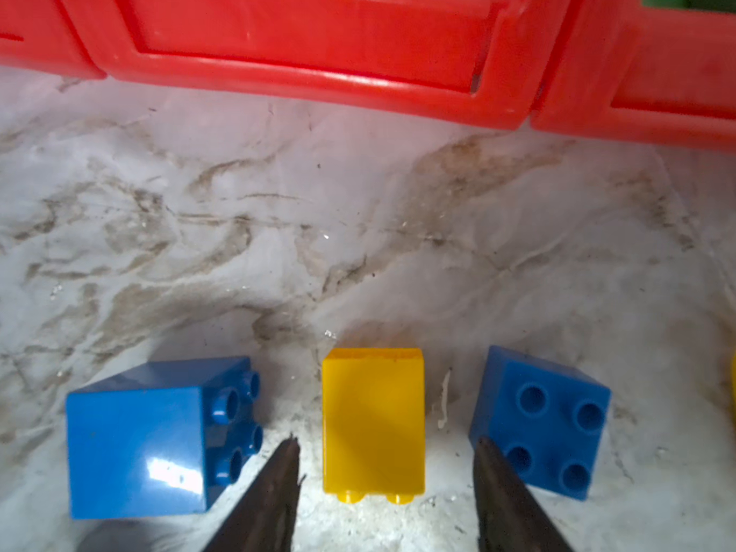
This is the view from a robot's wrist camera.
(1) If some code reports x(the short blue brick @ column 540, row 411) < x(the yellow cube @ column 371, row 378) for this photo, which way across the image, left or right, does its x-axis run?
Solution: left
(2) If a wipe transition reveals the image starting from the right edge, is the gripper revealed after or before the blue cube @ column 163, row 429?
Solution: before
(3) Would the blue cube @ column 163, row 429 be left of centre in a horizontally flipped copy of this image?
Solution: no
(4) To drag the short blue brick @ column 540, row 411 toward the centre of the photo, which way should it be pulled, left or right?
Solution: left
